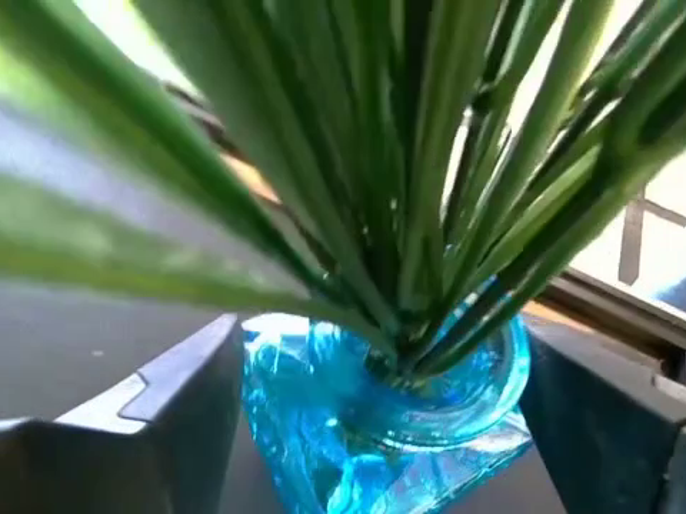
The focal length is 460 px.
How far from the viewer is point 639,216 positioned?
1882mm

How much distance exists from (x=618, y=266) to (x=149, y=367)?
6.346ft

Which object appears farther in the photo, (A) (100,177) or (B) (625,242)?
(B) (625,242)

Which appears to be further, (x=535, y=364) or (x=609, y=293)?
(x=609, y=293)

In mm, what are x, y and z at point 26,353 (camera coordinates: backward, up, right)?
(-207, -43, -141)

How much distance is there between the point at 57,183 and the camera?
259 mm

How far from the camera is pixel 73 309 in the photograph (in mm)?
222

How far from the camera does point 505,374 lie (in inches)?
3.94

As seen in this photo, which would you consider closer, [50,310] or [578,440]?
[578,440]

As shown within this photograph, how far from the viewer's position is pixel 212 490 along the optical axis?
8.2 centimetres

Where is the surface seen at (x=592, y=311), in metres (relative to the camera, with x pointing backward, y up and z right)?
(-0.263, -0.032, 0.143)

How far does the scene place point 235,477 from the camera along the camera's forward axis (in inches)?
7.65

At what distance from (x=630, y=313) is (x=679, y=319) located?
0.086 feet

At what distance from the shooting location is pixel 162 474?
0.205ft

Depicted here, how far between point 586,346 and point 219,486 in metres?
0.074

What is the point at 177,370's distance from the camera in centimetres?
7.4

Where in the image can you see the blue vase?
(382,393)

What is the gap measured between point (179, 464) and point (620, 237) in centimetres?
205.2
